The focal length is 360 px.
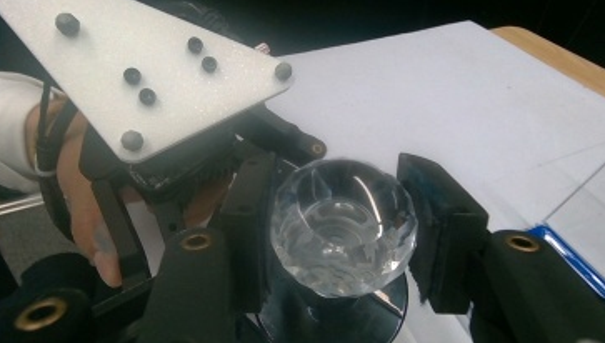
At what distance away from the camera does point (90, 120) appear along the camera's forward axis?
0.325 feet

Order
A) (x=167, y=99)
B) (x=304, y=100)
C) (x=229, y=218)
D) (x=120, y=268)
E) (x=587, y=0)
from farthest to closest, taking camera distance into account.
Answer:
(x=587, y=0) → (x=304, y=100) → (x=120, y=268) → (x=167, y=99) → (x=229, y=218)

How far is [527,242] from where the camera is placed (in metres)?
0.073

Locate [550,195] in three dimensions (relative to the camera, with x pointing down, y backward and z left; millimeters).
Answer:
(20, -292, -204)

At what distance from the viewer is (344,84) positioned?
41.5cm

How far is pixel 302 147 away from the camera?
173 millimetres

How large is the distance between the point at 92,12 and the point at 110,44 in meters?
0.011

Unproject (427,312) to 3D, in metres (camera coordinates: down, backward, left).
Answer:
(0.088, -0.225, -0.079)

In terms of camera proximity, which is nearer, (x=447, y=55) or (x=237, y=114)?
(x=237, y=114)

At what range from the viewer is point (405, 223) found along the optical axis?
8.8 cm

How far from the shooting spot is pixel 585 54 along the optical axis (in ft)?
4.010

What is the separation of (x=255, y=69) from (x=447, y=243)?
0.258 feet

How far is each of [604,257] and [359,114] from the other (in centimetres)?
23.2

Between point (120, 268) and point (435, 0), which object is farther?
point (435, 0)

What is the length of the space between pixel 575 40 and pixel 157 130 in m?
1.531

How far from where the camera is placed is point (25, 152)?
0.226 m

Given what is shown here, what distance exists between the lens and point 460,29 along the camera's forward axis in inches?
20.33
